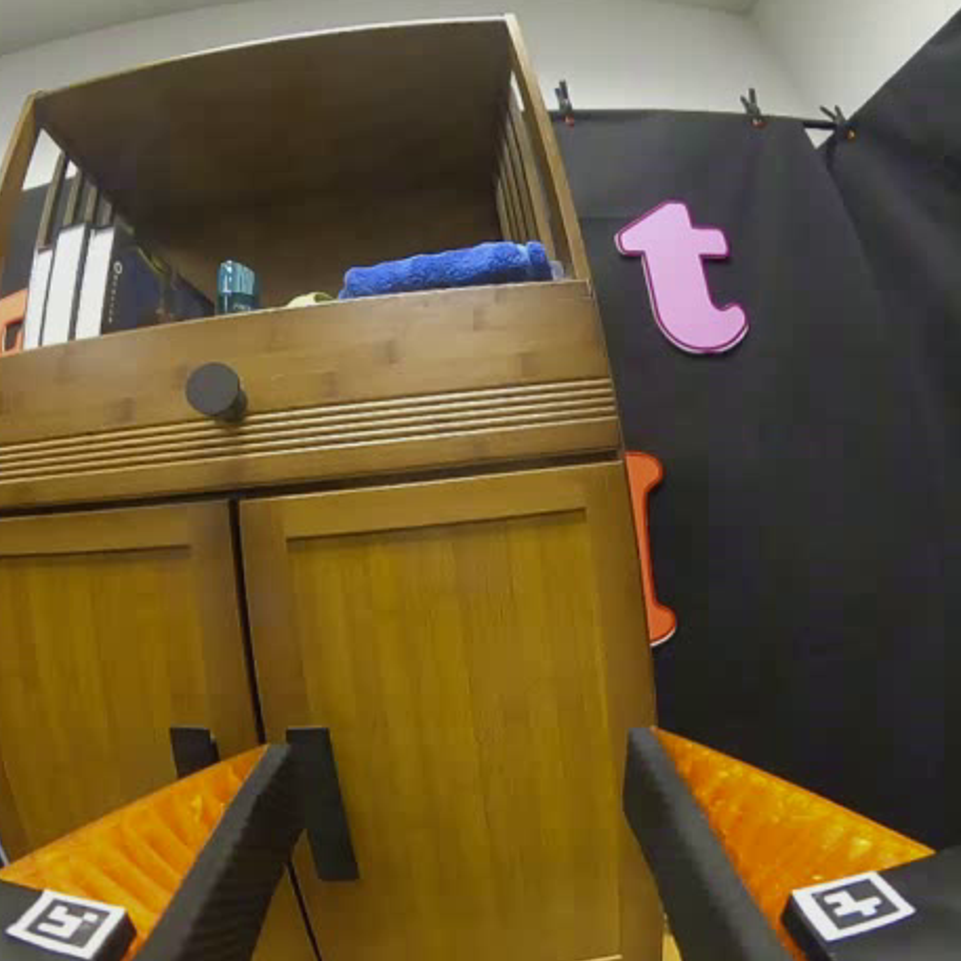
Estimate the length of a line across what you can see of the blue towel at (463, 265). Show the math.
Real size ≈ 17.6 cm
Opposite edges: (346, 277), (547, 258)
Apparent size = sqrt((547 - 346)^2 + (277 - 258)^2) = 202 px
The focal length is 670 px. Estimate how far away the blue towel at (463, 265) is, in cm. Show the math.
Depth = focal length * real size / apparent size = 670 * 17.6 / 202 = 58.4 cm
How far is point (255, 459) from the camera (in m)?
0.479
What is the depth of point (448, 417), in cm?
49.1
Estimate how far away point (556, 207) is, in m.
0.577
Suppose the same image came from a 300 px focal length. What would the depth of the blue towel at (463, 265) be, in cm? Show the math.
Depth = focal length * real size / apparent size = 300 * 17.6 / 202 = 26.1 cm
